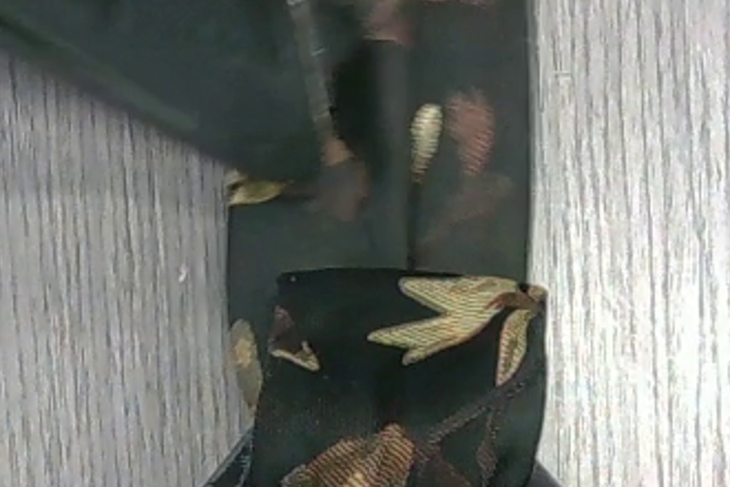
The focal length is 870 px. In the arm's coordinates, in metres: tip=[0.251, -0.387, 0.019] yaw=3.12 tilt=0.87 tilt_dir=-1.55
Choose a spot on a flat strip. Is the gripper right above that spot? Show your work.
Flat strip: at (419, 58)
Where the gripper would land: (389, 456)
Error right in the picture ≈ 0.006 m
Error up in the picture ≈ 0.065 m
Picture right, in the arm's axes = (cos(yaw), sin(yaw)) = (cos(3.12), sin(3.12)) = (-1.000, 0.022)
Picture up, in the arm's axes = (-sin(yaw), cos(yaw)) = (-0.022, -1.000)
Move = error right × picture right + error up × picture up = 0.006 × (-1.000, 0.022) + 0.065 × (-0.022, -1.000) = (-0.007, -0.065) m
Target = tip + move = (0.251, -0.387) + (-0.007, -0.065) = (0.244, -0.452) m
Distance to move = √((-0.007)² + (-0.065)²) = 0.065 m
Lined up (within 0.02 m)? 0.065 ≥ 0.02, so no
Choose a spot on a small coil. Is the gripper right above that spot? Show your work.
Small coil: at (397, 457)
Where the gripper would land: (389, 456)
Error right in the picture ≈ 0.003 m
Error up in the picture ≈ 0.005 m
Picture right, in the arm's axes = (cos(yaw), sin(yaw)) = (cos(3.12), sin(3.12)) = (-1.000, 0.022)
Picture up, in the arm's axes = (-sin(yaw), cos(yaw)) = (-0.022, -1.000)
Move = error right × picture right + error up × picture up = 0.003 × (-1.000, 0.022) + 0.005 × (-0.022, -1.000) = (-0.003, -0.005) m
Target = tip + move = (0.251, -0.387) + (-0.003, -0.005) = (0.248, -0.392) m
Distance to move = √((-0.003)² + (-0.005)²) = 0.006 m
Lined up (within 0.02 m)? 0.006 < 0.02, so yes
